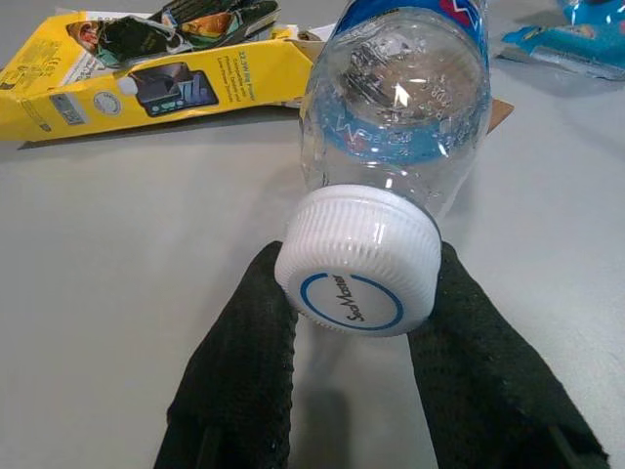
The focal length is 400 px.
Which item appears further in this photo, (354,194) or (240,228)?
(240,228)

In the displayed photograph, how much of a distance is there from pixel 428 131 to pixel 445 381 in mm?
59

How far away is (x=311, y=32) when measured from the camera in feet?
0.800

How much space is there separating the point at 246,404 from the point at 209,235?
11.9cm

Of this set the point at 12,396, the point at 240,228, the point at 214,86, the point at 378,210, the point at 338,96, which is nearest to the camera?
the point at 378,210

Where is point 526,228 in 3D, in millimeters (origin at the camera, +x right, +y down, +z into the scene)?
(89, -3, 164)

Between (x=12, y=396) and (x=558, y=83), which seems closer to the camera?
(x=12, y=396)

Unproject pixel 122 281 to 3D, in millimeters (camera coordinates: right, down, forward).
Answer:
(-76, 18, 156)

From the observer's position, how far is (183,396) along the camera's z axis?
62mm

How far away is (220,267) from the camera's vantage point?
15.9 cm

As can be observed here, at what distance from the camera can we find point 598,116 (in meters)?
0.219

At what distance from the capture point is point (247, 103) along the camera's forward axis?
0.225 meters

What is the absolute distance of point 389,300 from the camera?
0.220ft

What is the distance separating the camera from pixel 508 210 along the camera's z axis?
0.564ft

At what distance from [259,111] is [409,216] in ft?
0.646

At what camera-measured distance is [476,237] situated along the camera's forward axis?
0.162m

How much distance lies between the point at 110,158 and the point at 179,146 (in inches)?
1.48

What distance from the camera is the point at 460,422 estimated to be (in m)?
0.064

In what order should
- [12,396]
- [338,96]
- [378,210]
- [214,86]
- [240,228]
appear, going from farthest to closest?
[214,86] > [240,228] > [12,396] > [338,96] > [378,210]

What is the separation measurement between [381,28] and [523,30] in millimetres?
217

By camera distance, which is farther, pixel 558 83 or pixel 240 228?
pixel 558 83

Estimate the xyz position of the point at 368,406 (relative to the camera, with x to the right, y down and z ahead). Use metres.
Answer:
(0.016, 0.051, 0.118)

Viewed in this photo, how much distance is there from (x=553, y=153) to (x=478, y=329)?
0.174 m
